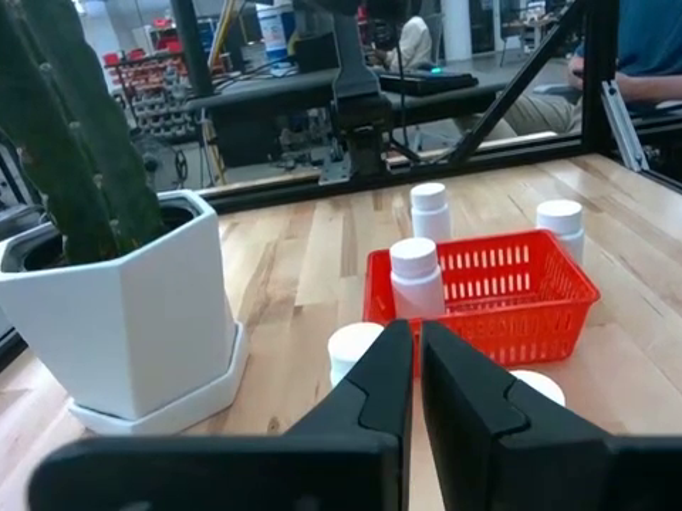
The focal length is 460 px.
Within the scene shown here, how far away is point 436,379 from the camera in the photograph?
0.270ft

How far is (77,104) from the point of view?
28.2 cm

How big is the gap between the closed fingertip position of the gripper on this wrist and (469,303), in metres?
0.31

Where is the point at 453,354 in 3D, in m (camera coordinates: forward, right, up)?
(0.083, 0.021, -0.018)

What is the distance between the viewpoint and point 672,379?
0.28 meters

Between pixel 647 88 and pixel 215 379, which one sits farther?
pixel 647 88

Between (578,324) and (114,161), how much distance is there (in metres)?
0.32

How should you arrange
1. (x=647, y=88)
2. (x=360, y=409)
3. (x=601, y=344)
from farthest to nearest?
(x=647, y=88) → (x=601, y=344) → (x=360, y=409)

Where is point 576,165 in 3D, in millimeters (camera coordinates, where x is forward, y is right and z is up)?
(692, 367, 141)

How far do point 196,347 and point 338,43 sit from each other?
510mm

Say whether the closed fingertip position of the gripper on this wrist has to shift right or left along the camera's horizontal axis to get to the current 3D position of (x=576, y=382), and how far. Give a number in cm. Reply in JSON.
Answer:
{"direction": "right", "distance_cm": 14.2}

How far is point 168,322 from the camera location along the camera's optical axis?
31.4 centimetres

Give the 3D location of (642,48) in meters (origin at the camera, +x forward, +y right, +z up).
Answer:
(1.055, 0.728, 0.499)

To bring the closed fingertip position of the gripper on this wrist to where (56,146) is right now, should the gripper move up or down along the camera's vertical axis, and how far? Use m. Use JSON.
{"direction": "up", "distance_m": 0.084}

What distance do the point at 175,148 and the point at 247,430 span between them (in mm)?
3559

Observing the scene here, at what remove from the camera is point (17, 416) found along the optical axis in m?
0.39

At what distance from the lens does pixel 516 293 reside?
15.68 inches

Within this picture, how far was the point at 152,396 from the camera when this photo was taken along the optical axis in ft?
1.08

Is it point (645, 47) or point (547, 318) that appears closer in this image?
point (547, 318)

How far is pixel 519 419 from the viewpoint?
0.06 meters

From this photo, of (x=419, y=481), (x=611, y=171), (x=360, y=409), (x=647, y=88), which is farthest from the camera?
(x=647, y=88)

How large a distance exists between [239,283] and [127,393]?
23.3 cm

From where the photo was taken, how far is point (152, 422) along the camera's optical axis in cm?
33.4

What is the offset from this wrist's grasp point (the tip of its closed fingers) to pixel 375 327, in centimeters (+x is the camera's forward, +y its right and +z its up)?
(17.4, 0.4, -2.4)

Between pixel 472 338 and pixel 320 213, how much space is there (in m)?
0.43

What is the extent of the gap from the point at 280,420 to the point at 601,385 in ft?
0.72

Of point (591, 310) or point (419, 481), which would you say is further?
point (591, 310)
